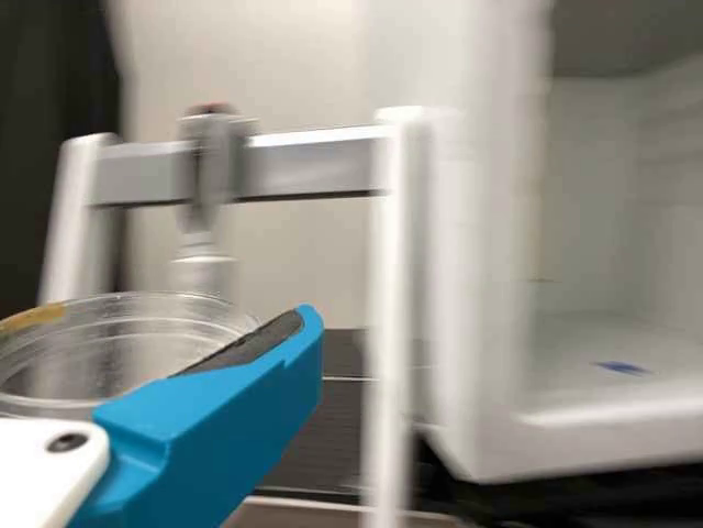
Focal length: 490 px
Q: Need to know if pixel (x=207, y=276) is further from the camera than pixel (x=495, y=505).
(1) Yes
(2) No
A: 1
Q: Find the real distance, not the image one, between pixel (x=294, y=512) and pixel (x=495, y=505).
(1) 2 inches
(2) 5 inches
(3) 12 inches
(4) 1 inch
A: 2
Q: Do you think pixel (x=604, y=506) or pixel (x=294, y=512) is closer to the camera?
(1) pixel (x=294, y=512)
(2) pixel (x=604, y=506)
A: 2
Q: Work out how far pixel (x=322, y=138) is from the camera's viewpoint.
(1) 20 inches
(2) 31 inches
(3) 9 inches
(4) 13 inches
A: 4
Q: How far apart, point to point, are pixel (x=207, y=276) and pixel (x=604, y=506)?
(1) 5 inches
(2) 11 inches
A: 2
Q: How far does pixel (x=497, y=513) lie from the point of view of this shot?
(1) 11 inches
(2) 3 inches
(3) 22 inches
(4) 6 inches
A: 1
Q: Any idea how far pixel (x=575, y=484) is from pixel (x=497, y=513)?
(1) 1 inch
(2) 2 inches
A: 2
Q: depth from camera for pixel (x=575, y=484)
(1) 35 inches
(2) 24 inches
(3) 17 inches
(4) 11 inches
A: 4
